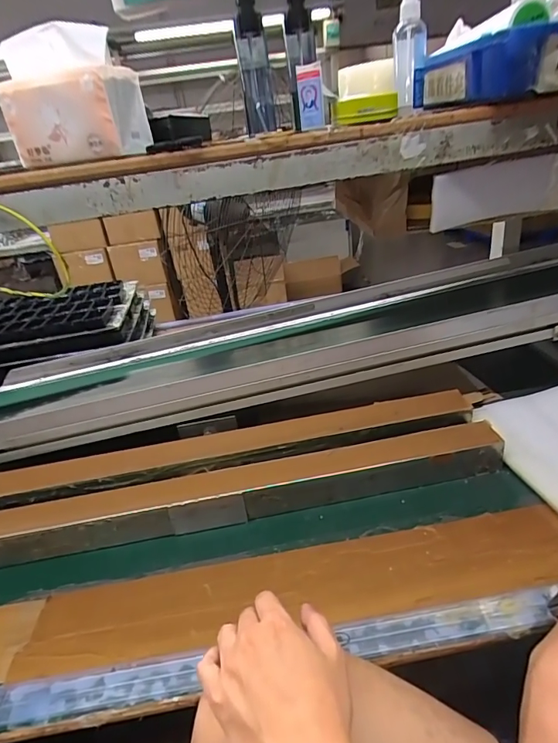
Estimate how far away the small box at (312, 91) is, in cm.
48.5
